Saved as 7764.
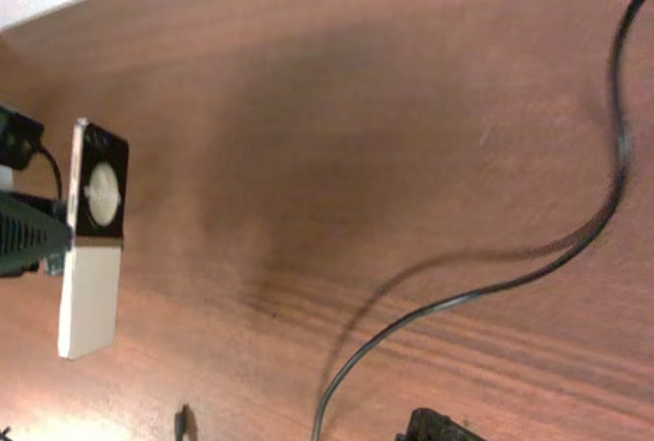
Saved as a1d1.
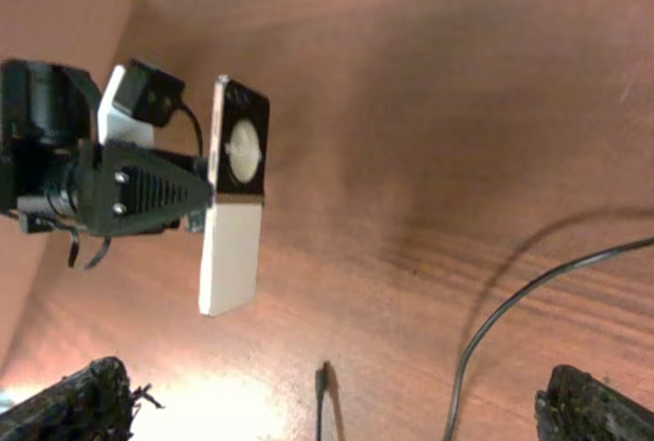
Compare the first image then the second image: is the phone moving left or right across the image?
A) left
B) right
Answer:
B
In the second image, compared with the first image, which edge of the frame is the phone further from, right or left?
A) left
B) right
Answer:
A
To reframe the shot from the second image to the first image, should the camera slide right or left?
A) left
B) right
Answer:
B
